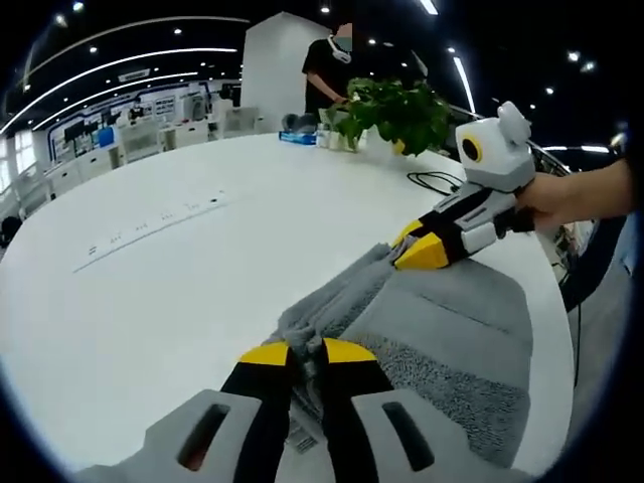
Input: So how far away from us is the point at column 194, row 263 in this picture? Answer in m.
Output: approximately 0.185 metres
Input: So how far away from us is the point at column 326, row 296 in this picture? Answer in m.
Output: approximately 0.155 metres
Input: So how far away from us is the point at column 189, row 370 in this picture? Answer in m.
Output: approximately 0.103 metres
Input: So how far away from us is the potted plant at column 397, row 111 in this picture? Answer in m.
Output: approximately 0.463 metres
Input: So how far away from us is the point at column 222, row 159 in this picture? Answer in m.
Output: approximately 0.489 metres
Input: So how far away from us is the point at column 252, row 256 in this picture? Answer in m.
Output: approximately 0.204 metres
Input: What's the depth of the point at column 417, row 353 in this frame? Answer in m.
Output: approximately 0.111 metres
